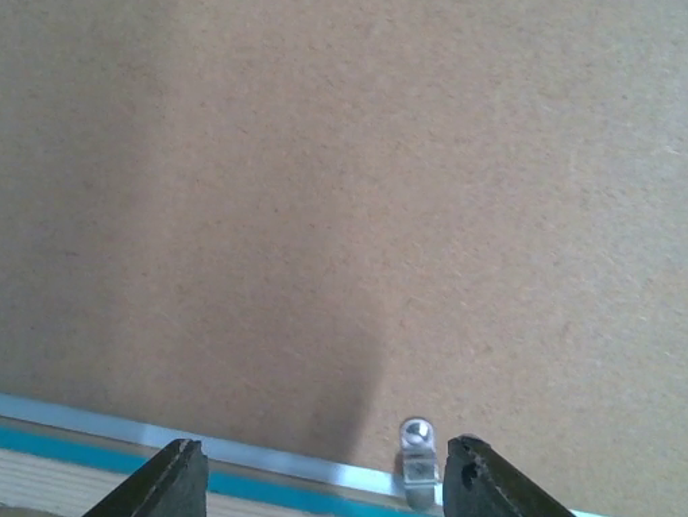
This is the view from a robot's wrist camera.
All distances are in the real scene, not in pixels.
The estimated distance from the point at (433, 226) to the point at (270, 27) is 6.0cm.
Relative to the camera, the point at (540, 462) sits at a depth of 13.8cm.
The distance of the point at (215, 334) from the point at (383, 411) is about 4.8cm.
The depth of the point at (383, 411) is 13.7cm.
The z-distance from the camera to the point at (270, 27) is 12.4cm.
